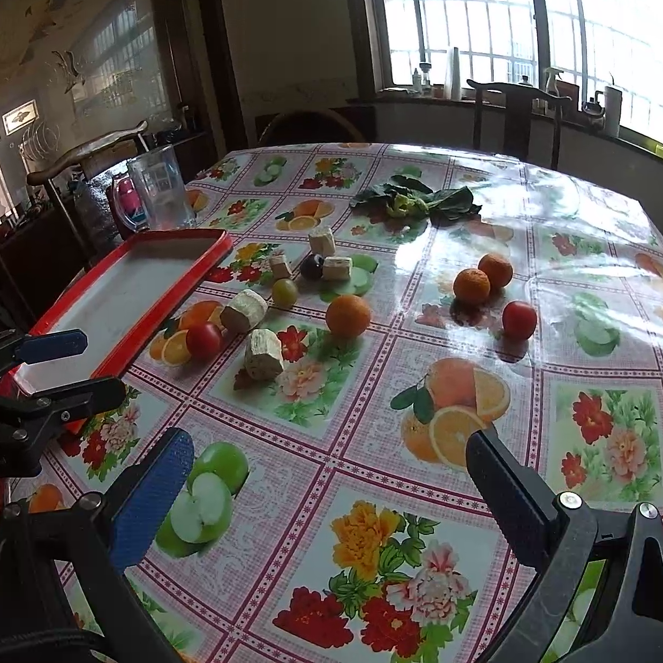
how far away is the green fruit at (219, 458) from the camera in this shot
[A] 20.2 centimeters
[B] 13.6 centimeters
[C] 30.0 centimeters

A

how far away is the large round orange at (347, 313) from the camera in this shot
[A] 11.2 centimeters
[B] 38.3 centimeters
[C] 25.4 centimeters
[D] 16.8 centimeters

C

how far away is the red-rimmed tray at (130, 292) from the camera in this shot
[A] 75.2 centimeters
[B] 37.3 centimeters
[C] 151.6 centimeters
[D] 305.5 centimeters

B

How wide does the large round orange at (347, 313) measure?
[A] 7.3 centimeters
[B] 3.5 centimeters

B

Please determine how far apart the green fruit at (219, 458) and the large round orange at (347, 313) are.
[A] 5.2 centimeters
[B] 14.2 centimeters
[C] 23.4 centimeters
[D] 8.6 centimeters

B

